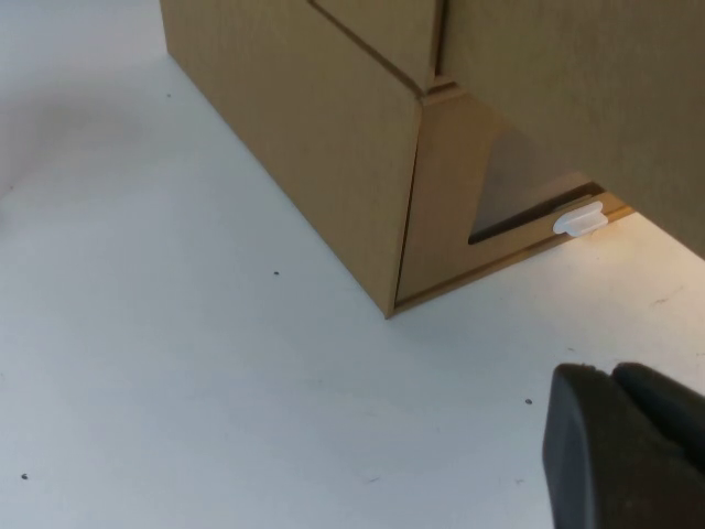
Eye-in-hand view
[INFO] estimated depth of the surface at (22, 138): 51.0 cm.
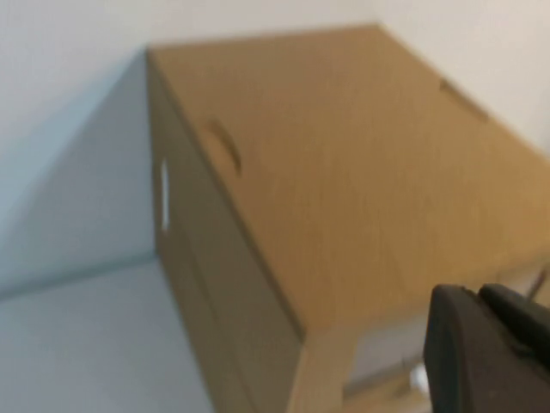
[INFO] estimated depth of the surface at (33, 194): 49.5 cm.
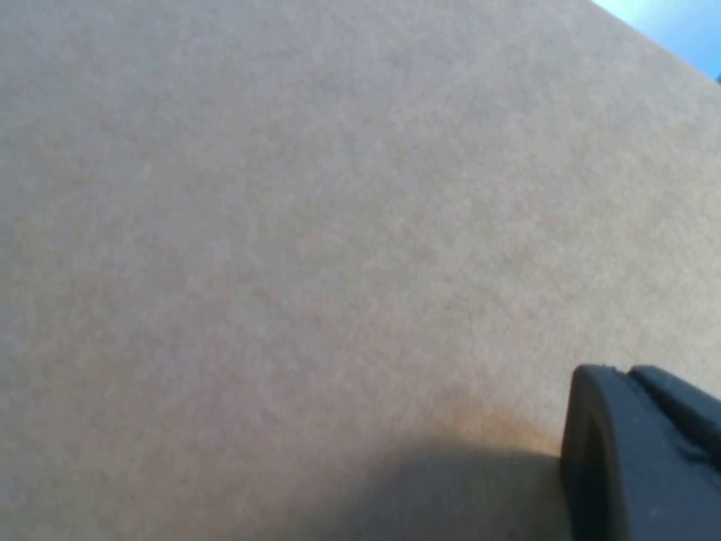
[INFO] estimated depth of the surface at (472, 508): 11.2 cm.
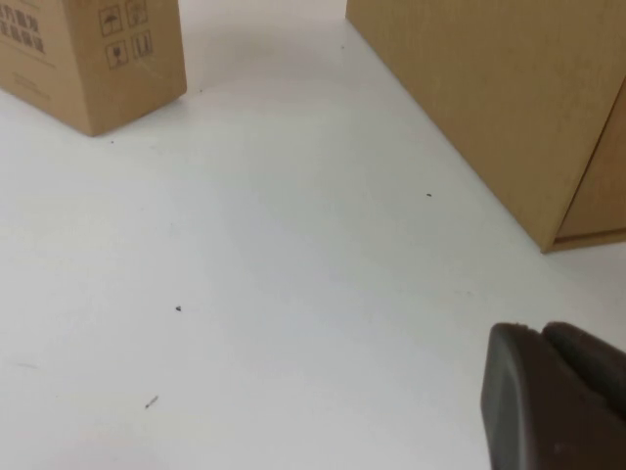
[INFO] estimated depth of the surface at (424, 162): 39.3 cm.
